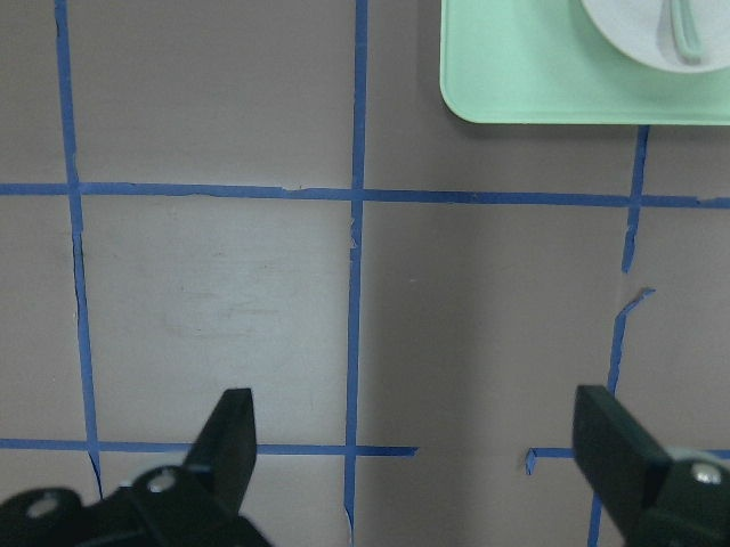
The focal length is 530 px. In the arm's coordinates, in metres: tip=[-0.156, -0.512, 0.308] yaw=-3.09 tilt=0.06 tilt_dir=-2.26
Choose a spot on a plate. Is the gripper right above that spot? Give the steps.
Plate: at (637, 25)
Where the gripper would land: (382, 258)
Gap right in the image: about 0.203 m
Gap up in the image: about 0.185 m
Image right, in the arm's axes = (cos(yaw), sin(yaw)) = (cos(-3.09), sin(-3.09)) = (-0.999, -0.052)
Image up, in the arm's axes = (-sin(yaw), cos(yaw)) = (0.052, -0.999)
Move = gap right * image right + gap up * image up = 0.203 * (-0.999, -0.052) + 0.185 * (0.052, -0.999) = (-0.193, -0.195) m
New position = tip + move = (-0.156, -0.512) + (-0.193, -0.195) = (-0.349, -0.707) m
Length of the move = sqrt((-0.193)^2 + (-0.195)^2) = 0.274 m
Lined up (within 0.02 m)? 0.274 >= 0.02, so no
